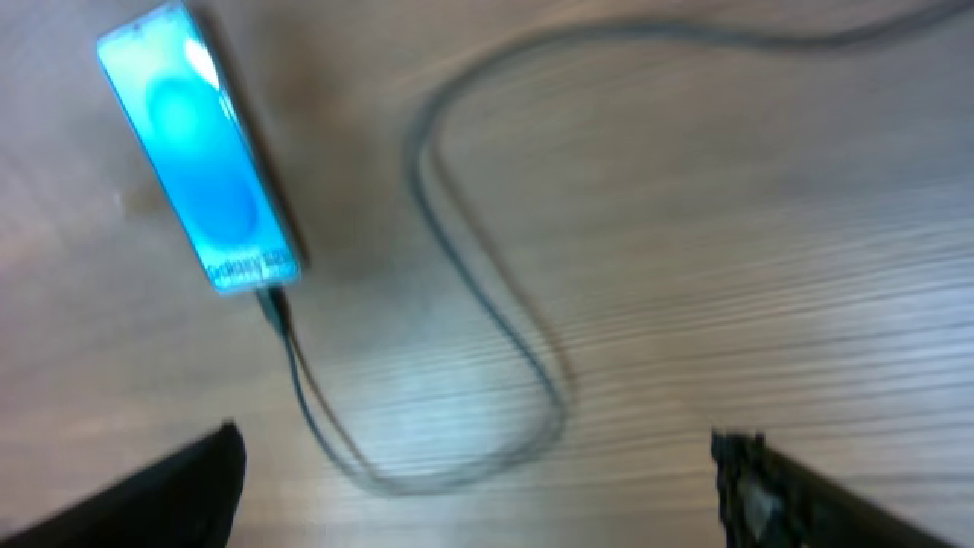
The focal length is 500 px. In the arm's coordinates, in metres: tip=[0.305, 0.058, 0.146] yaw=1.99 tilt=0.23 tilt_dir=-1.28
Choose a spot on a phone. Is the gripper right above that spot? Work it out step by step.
Phone: at (168, 76)
Where the gripper would land: (557, 221)
Gap right in the image ≈ -0.198 m
Gap up in the image ≈ 0.063 m
Image right, in the arm's axes = (cos(yaw), sin(yaw)) = (cos(1.99), sin(1.99)) = (-0.407, 0.913)
Image up, in the arm's axes = (-sin(yaw), cos(yaw)) = (-0.913, -0.407)
Move = gap right × image right + gap up × image up = -0.198 × (-0.407, 0.913) + 0.063 × (-0.913, -0.407) = (0.023, -0.206) m
New position = tip + move = (0.305, 0.058) + (0.023, -0.206) = (0.328, -0.148) m
Length of the move = √(0.023² + (-0.206)²) = 0.207 m
Lined up (within 0.02 m)? 0.207 ≥ 0.02, so no
